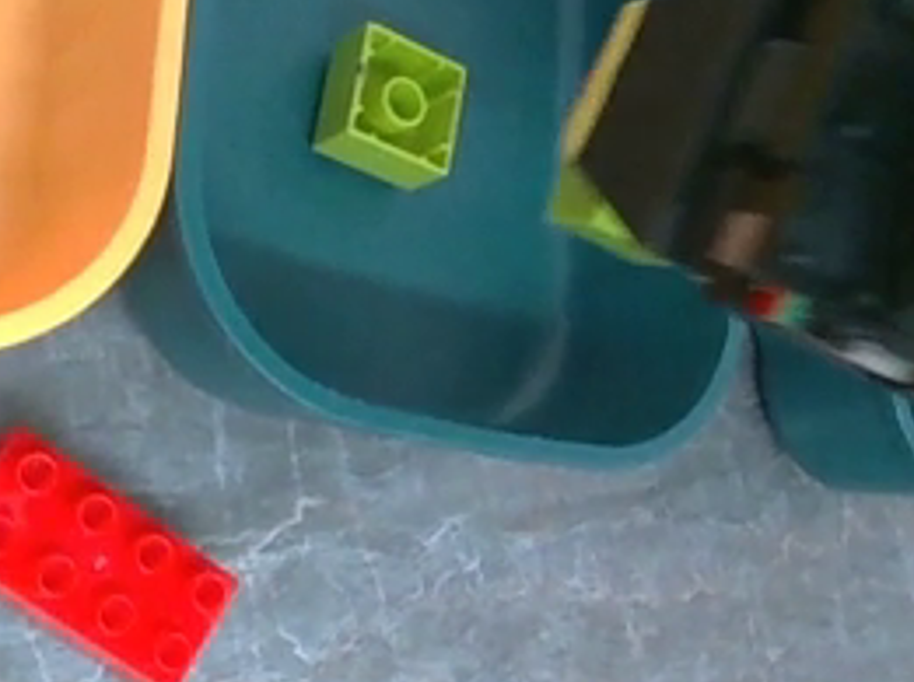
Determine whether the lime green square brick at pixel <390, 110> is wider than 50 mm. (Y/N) N.
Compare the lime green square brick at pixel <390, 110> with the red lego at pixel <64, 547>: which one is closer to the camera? red lego
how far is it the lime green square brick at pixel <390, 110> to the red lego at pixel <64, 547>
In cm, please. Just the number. 14
